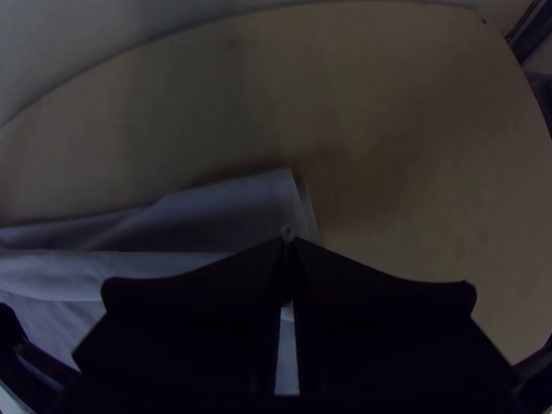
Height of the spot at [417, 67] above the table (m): 0.000
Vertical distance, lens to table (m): 0.176
